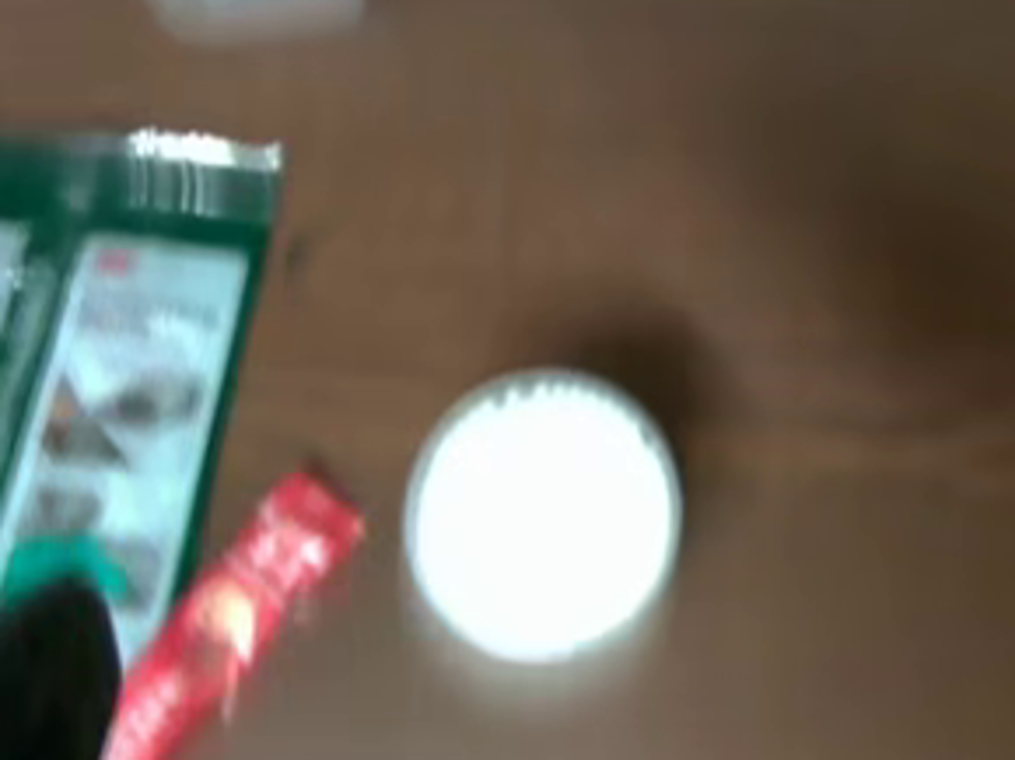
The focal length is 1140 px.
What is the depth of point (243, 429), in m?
0.422
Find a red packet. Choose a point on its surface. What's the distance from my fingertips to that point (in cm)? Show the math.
Where the fingertips would meet: pixel (673, 675), depth ≈ 9.5 cm
Red packet: pixel (292, 544), depth ≈ 39.8 cm
Ahead = object depth - fingertip depth = 39.8 - 9.5 = 30.3 cm
Right of the fingertips ≈ -13.4 cm
Down from the fingertips ≈ 6.6 cm
Total distance = sqrt(ahead^2 + right^2 + down^2) = sqrt(30.3^2 + (-13.4)^2 + 6.6^2) = 33.8 cm
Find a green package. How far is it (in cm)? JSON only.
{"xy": [5, 457], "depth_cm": 39.7}
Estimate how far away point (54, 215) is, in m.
0.437
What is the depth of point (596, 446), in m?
0.340
